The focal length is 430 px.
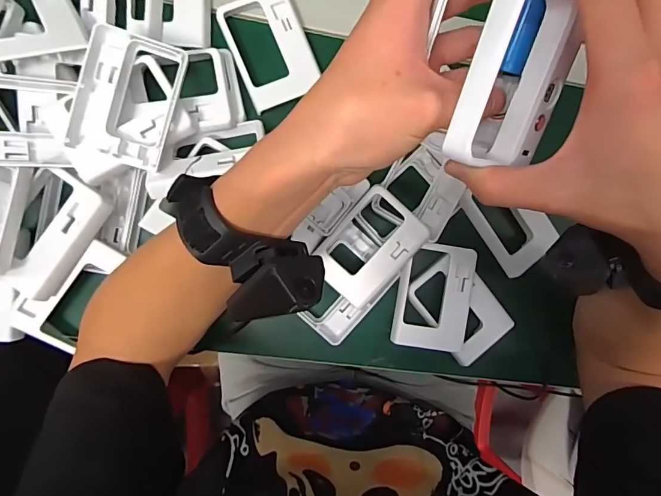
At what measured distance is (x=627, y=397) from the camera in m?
0.319

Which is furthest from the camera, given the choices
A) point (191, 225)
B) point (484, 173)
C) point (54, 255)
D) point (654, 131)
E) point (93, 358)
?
point (54, 255)

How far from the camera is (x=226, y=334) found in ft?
1.301

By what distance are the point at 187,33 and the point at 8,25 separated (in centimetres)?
12.8

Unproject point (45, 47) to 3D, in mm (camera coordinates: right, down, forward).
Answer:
(-211, -150, 344)

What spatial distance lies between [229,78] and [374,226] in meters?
0.177

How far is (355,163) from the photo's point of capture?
0.196m

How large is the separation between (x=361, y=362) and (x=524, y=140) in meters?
0.269

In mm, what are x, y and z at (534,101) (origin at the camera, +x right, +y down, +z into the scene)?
(97, -70, 195)

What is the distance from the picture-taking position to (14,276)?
0.347m

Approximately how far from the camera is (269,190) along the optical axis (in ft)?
0.676

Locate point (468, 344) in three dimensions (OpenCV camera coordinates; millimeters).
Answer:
(130, 91, 391)

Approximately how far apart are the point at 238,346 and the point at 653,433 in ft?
1.131

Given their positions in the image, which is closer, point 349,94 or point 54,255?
point 349,94

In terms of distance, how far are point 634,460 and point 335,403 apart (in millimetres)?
292

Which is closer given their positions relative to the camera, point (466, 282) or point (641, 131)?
point (641, 131)

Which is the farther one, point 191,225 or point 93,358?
point 93,358

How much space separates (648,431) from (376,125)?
31.5cm

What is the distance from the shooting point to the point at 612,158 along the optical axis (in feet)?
0.550

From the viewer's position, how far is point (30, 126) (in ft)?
1.166

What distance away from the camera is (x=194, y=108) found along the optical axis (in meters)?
0.361

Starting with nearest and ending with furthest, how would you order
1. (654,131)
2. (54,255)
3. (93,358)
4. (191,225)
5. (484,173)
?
(654,131), (484,173), (191,225), (93,358), (54,255)

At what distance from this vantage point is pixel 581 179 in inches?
6.99
